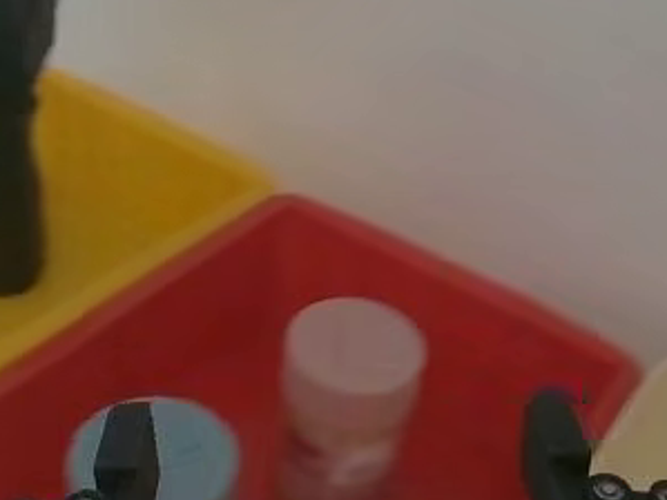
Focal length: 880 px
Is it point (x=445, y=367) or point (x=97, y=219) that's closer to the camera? Point (x=445, y=367)
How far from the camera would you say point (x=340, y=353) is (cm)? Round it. 33 cm
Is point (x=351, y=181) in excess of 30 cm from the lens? Yes
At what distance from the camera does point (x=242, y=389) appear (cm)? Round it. 41 cm
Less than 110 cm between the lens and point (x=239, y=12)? Yes
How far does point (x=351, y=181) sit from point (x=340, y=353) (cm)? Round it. 16 cm
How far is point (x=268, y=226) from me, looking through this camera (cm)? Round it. 43 cm
